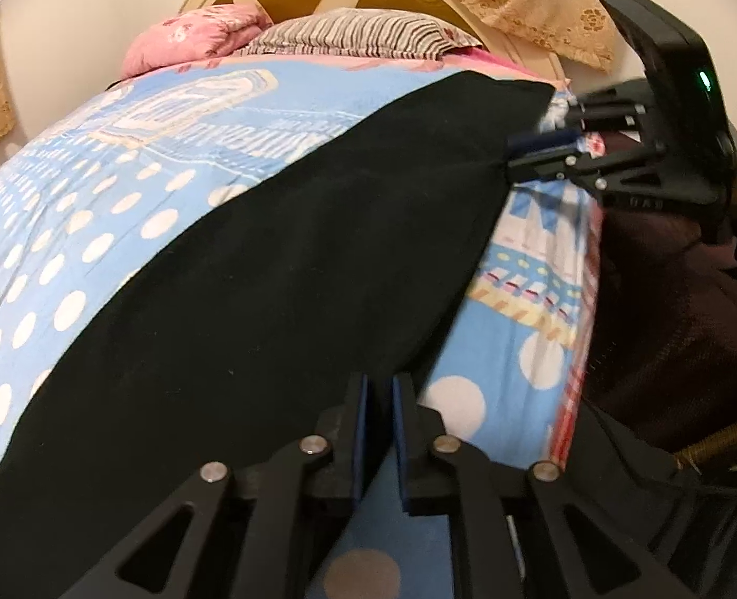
With the spot at (493, 526) set to zero depth, the spot at (278, 234) sits at 0.12 m.
Between the spot at (283, 220) and the spot at (273, 85), the nearer to the camera turns out to be the spot at (283, 220).
In camera coordinates, the long black cloth pants at (261, 279) has a depth of 0.15 m.
The estimated depth of the spot at (376, 269) from the camera is 0.16 m.
From the spot at (493, 526) to the long black cloth pants at (261, 279) it is 0.14 m.
The distance from the camera to the spot at (543, 230) is 0.18 m.
The camera sees the spot at (215, 95) at a depth of 0.40 m.
